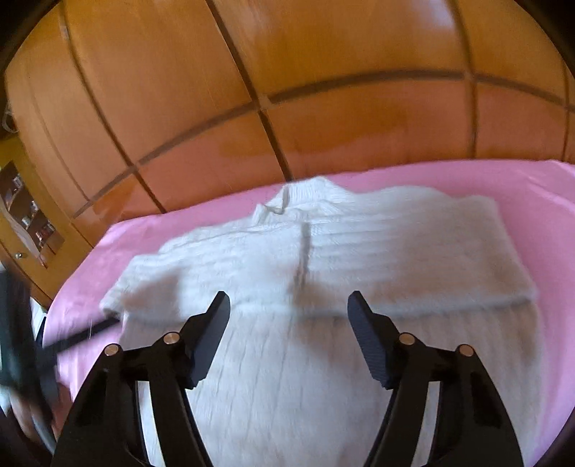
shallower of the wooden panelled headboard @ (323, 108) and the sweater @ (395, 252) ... The sweater.
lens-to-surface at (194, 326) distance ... 8.4cm.
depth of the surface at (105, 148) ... 41.2cm.
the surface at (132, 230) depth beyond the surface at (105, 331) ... 27.9cm.
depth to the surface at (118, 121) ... 35.6cm.
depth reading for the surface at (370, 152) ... 34.8cm.
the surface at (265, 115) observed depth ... 33.7cm.
